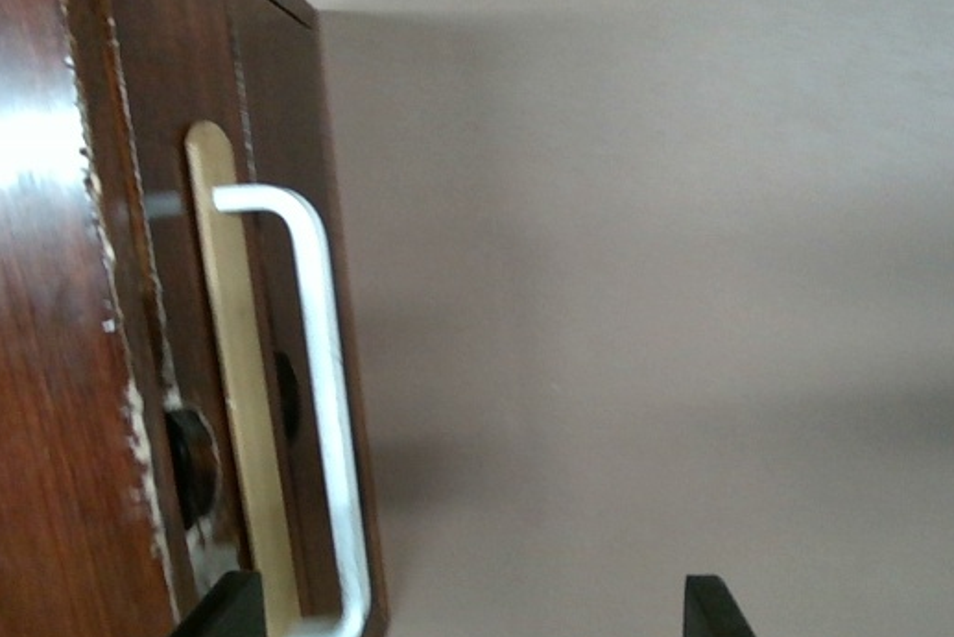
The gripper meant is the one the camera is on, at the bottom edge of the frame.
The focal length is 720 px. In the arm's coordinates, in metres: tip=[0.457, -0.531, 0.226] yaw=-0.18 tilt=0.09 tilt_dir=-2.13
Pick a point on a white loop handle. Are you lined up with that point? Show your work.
White loop handle: pixel (325, 429)
Going straight down, the gripper lands at: (514, 384)
Gap right in the picture ≈ -0.056 m
Gap up in the picture ≈ 0.022 m (measured parallel to the ground, though from here the point appears below the landing spot)
Picture right, in the arm's axes = (cos(yaw), sin(yaw)) = (cos(-0.18), sin(-0.18)) = (0.984, -0.179)
Picture up, in the arm's axes = (-sin(yaw), cos(yaw)) = (0.179, 0.984)
Move = gap right * picture right + gap up * picture up = -0.056 * (0.984, -0.179) + 0.022 * (0.179, 0.984) = (-0.051, 0.032) m
Goal = tip + move = (0.457, -0.531) + (-0.051, 0.032) = (0.406, -0.499) m
Distance to move = sqrt((-0.051)^2 + 0.032^2) = 0.060 m
Lined up (within 0.02 m)? 0.060 >= 0.02, so no
